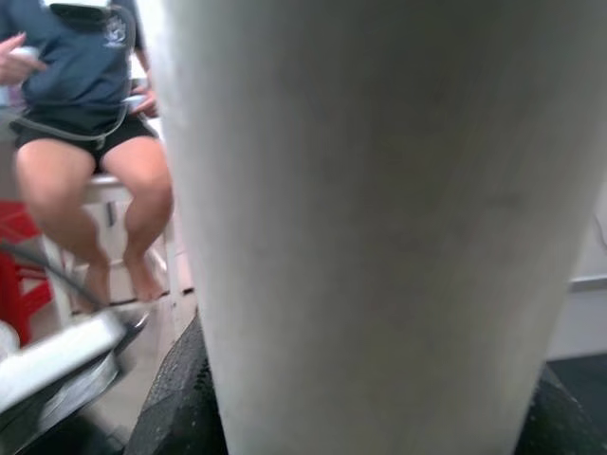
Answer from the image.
**Question:** Could you estimate how far the surface at (x=198, y=160) is from the camera? Answer in a sentence.
**Answer:** Judging by eye, the surface at (x=198, y=160) is 2.1 inches from the camera.

**Question:** Say whether the surface at (x=224, y=70) is located less than 4 inches from the camera that shot this. Answer yes or no.
**Answer:** Yes

**Question:** distance camera the seated person at (x=86, y=142)
Answer in a sentence.
**Answer:** The distance from the camera to the seated person at (x=86, y=142) is 41.4 inches.

**Question:** what depth is the surface at (x=416, y=66) at
Answer in a sentence.
**Answer:** The range from the camera to the surface at (x=416, y=66) is 1.7 inches.

